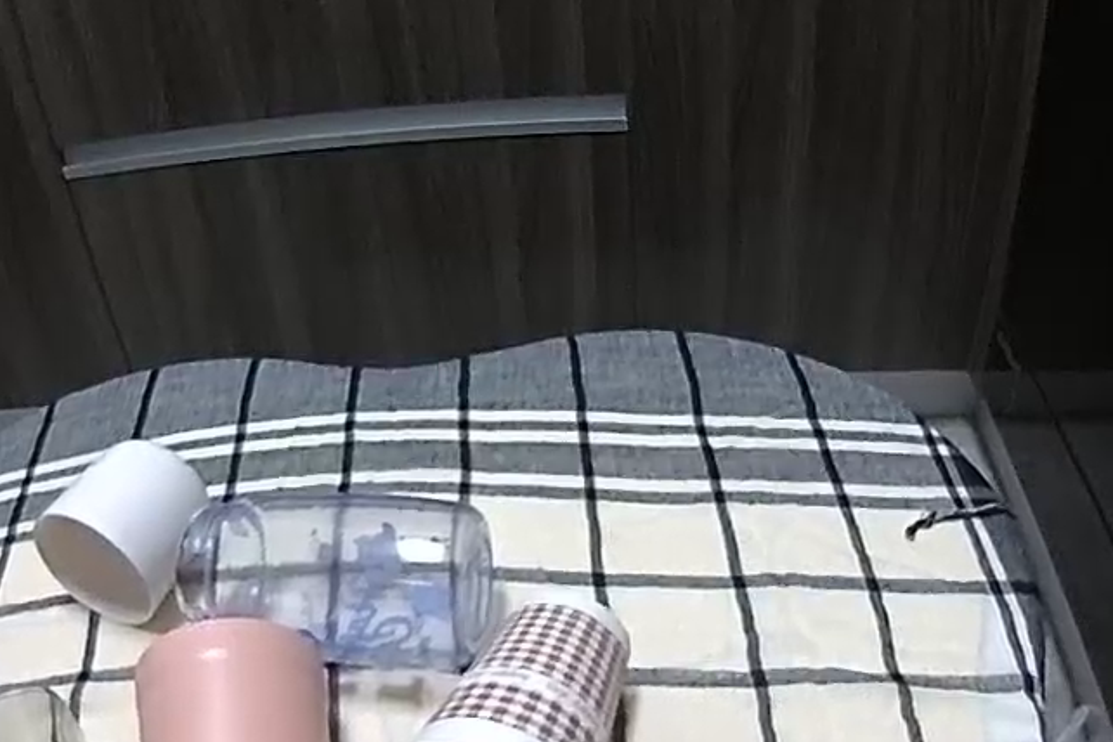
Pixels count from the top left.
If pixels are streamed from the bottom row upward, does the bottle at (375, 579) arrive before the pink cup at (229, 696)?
no
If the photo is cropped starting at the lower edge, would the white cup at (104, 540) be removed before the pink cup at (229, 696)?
no
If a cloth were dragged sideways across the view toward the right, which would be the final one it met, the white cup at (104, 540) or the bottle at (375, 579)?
the bottle
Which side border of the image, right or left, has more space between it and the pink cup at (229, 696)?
right
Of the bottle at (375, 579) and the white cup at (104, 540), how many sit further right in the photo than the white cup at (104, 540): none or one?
one
